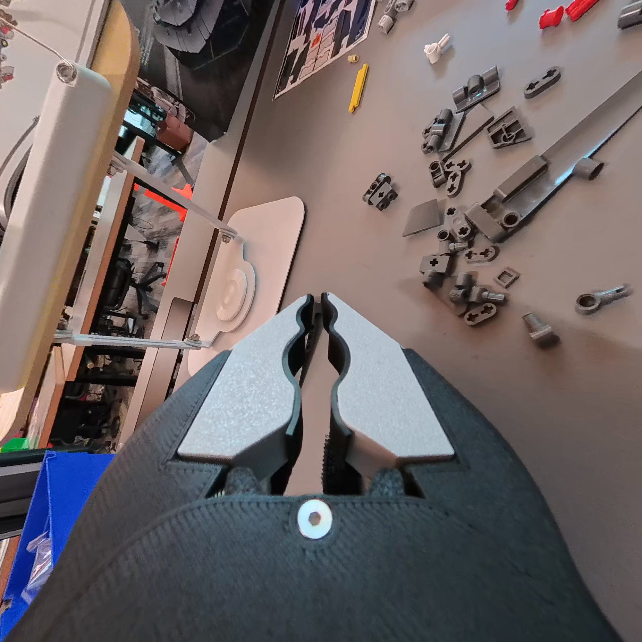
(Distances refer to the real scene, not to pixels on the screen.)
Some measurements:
distance from point (172, 310) to point (5, 279) is roughly 319 millimeters
distance from point (1, 236) to point (127, 184) is roughly 1543 millimeters
distance from point (24, 192) to point (23, 590) is roughly 581 millimeters
Seen from the camera, point (23, 590) lies at a depth of 392 millimeters.
From where the picture was taken, point (5, 279) is about 162 millimeters away.
Comparing how far point (208, 365) and point (172, 310) are from the camera, the nearer is point (208, 365).
The distance between the lens and point (24, 192) is 162 millimeters.
